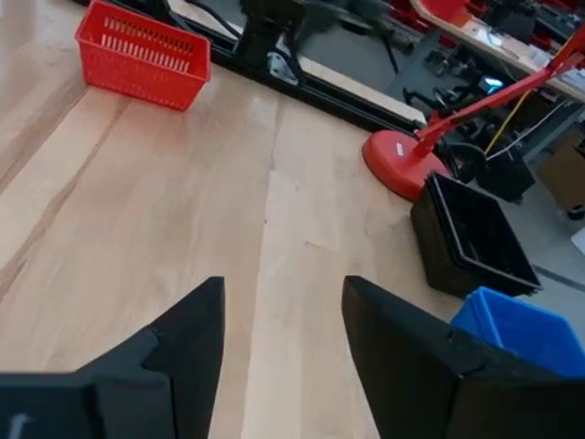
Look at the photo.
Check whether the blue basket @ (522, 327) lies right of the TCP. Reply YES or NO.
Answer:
YES.
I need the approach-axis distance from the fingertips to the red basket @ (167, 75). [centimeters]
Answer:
38.8 centimeters along the approach axis.
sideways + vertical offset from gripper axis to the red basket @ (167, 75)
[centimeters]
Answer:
Go 10.0 centimeters left and 5.5 centimeters up.
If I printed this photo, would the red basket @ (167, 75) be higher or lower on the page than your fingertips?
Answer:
The red basket @ (167, 75) is higher in the photo.
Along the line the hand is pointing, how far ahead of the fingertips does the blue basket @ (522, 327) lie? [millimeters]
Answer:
Approx. 245 millimeters.
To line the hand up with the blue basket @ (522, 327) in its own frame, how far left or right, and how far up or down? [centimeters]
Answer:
It's 27.0 centimeters right and 18.3 centimeters down.
